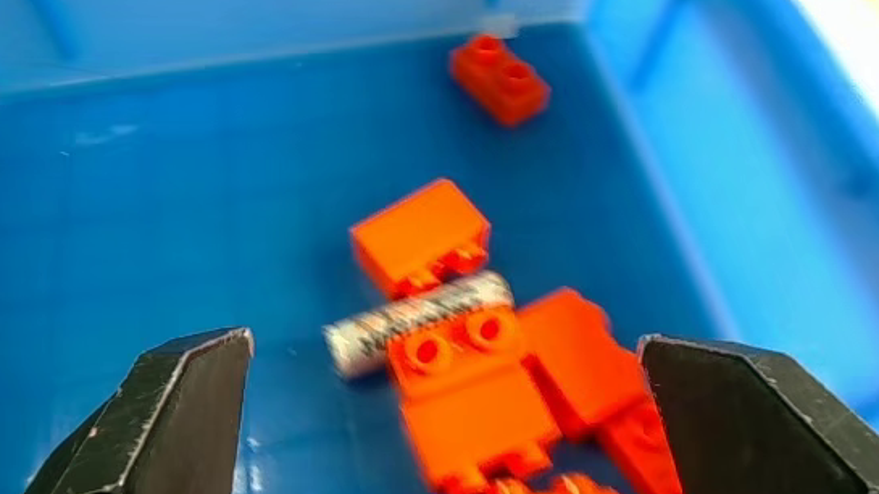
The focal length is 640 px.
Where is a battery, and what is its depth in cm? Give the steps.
Location: (358, 338)
Edges: (332, 355), (510, 290)
Apparent span = sqrt((510 - 332)**2 + (355 - 290)**2) = 189 px
True span ~ 4.7 cm
Depth = focal length * true span / apparent span = 640 * 4.7 / 189 = 15.9 cm
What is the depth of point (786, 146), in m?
0.145
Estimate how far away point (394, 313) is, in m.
0.158
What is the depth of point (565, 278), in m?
0.183
